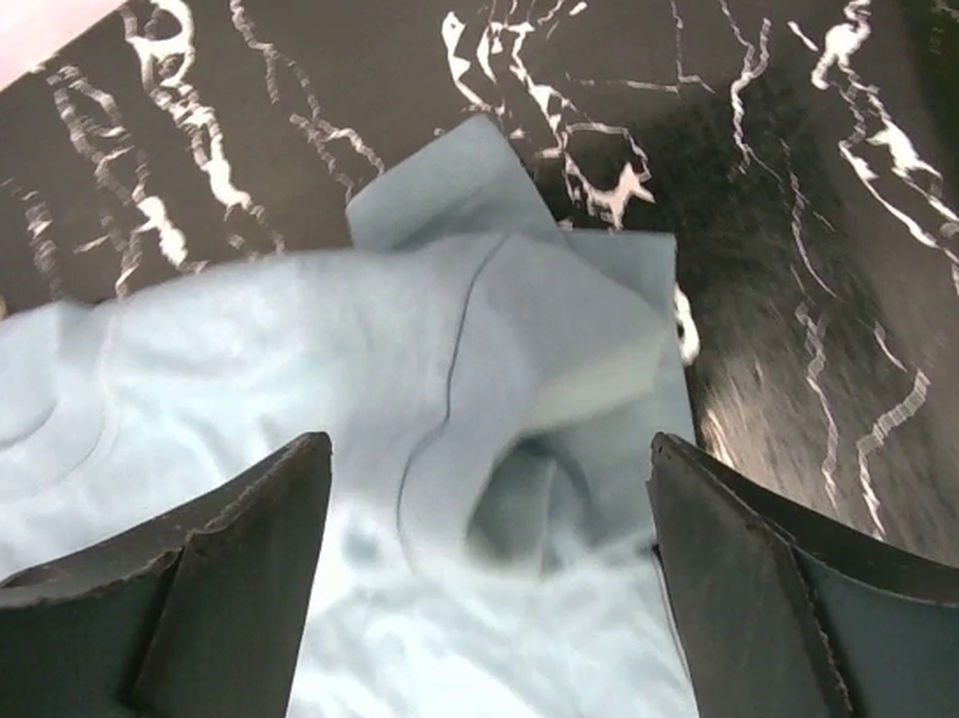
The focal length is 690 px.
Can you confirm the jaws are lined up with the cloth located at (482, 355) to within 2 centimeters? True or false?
False.
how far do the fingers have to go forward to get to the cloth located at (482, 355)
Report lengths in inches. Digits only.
2.6
